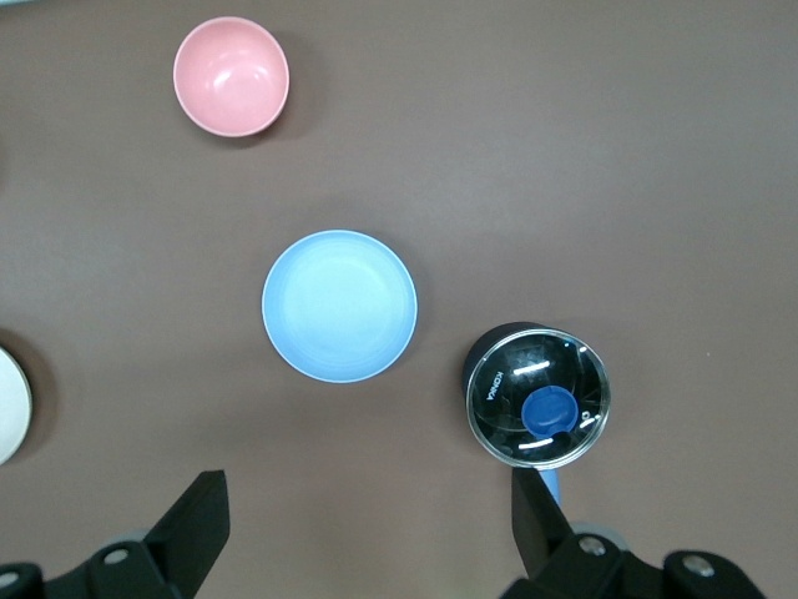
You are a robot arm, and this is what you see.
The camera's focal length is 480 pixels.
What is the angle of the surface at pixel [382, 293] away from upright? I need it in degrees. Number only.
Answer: 88
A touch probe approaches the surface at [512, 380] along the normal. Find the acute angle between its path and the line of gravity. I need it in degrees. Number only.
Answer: 9
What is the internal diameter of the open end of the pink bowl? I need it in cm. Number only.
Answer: 12.3
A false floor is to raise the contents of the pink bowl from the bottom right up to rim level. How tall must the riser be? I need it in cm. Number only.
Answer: 3.1
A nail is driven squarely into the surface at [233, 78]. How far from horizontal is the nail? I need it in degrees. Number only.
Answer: 85
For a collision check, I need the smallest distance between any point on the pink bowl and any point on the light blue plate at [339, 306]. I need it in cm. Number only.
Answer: 14.0
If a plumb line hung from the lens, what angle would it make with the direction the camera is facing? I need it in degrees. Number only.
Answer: 6
